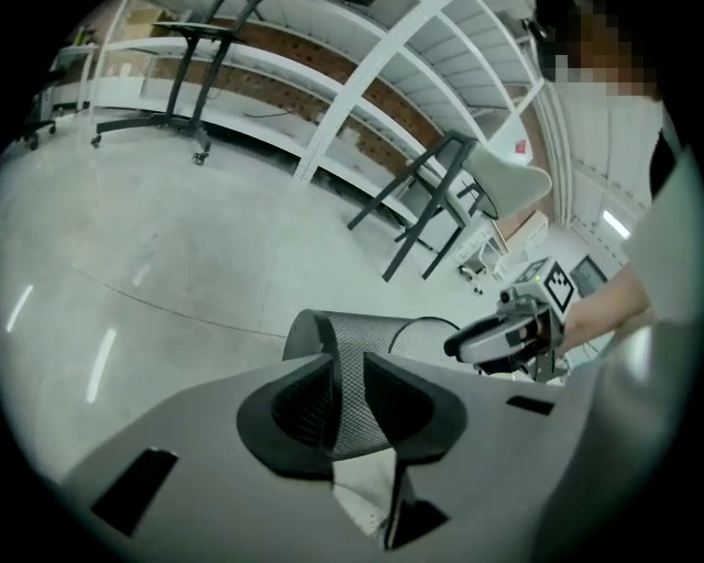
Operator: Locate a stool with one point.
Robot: (484,181)
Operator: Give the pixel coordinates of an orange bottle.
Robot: not in frame
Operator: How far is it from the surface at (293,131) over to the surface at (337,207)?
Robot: 90.8 cm
